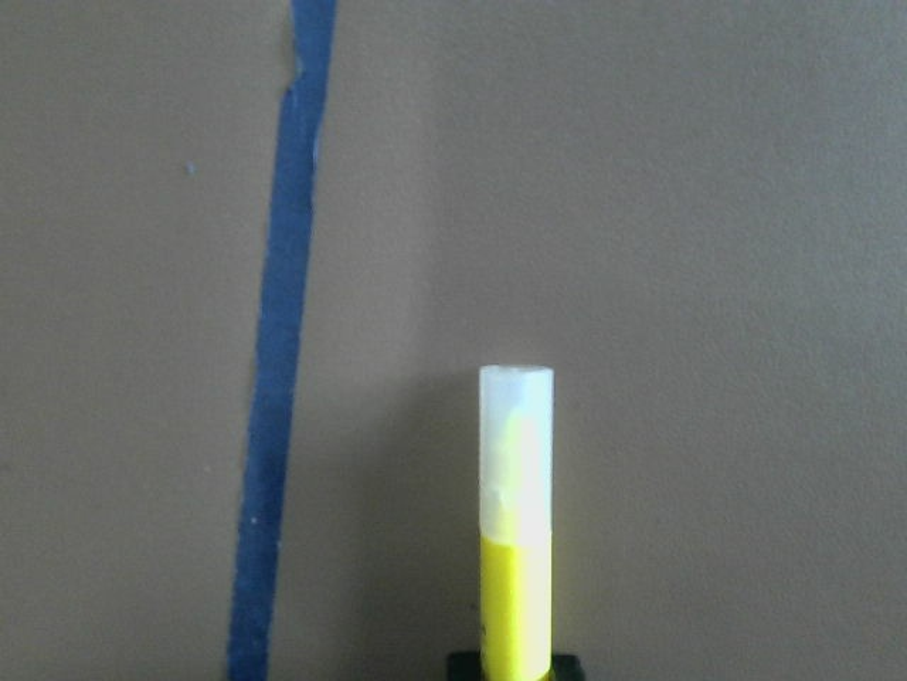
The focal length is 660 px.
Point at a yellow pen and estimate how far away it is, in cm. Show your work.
Location: (515, 393)
Endpoints: (479, 522), (550, 522)
Span in the image = 550 − 479 = 71 px
Physical span ≈ 1.5 cm
Depth = focal length × physical span ÷ span in the image = 660 × 1.5 ÷ 71 = 13.9 cm
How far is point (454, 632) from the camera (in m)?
0.151
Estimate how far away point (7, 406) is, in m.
0.153
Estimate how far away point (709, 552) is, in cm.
14.7
